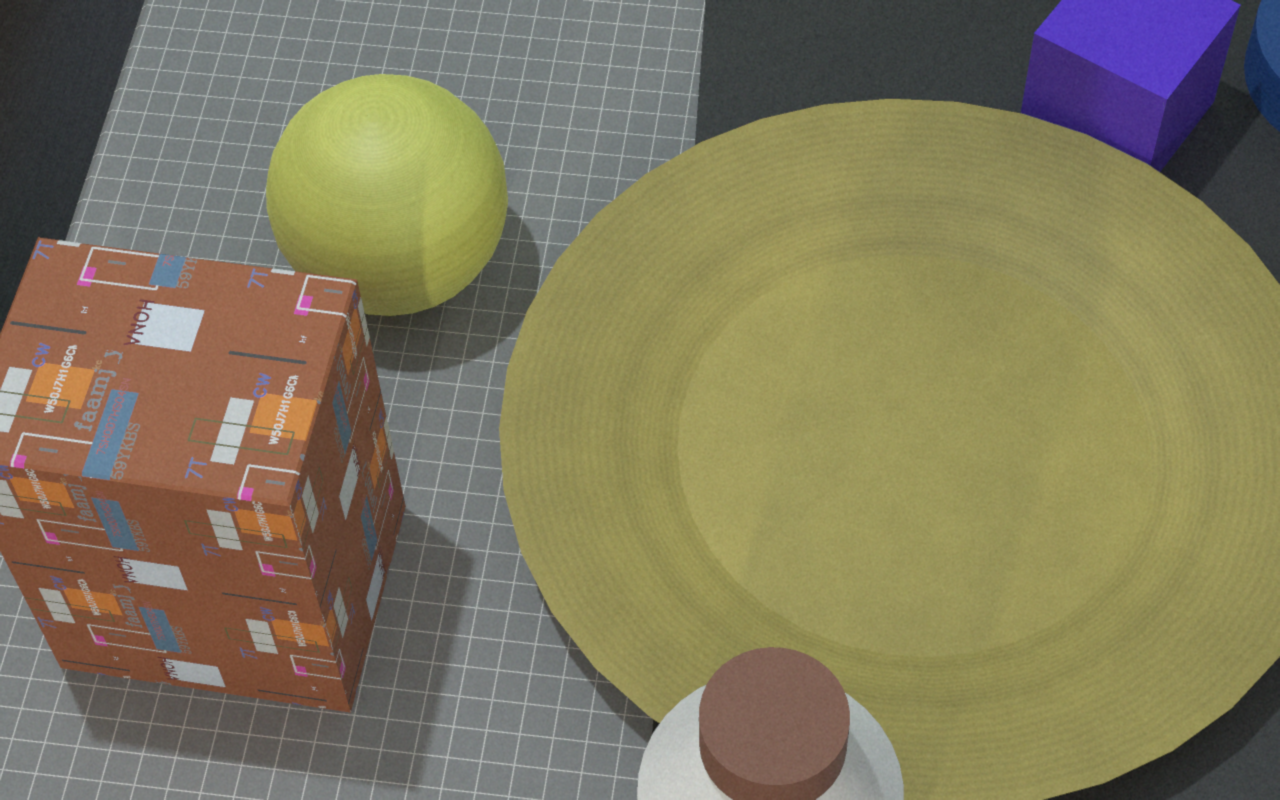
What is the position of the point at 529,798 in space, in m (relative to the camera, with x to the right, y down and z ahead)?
(-0.028, 0.100, 0.591)

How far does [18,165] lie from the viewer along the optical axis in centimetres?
147.4

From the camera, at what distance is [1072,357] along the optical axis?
652 mm

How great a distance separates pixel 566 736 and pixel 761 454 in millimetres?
95

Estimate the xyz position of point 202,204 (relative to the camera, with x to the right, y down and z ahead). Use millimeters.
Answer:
(-129, -58, 696)

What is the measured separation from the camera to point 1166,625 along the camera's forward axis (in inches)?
23.56

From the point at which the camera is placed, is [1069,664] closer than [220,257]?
Yes

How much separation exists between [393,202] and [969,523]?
6.86 inches

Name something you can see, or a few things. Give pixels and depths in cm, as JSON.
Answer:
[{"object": "cube", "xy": [1130, 70], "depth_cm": 65.7}, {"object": "box", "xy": [196, 471], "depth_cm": 52.1}]

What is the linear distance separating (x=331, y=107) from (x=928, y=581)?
203 millimetres

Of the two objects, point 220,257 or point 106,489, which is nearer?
point 106,489

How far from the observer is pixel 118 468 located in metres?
0.522

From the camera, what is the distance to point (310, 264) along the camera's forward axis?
2.086ft

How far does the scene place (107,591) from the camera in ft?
1.868

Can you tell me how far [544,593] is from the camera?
1.974 feet

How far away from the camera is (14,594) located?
0.627 metres

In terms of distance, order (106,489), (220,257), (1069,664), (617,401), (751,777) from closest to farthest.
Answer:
(751,777), (106,489), (1069,664), (617,401), (220,257)

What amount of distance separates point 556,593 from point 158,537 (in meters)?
0.110
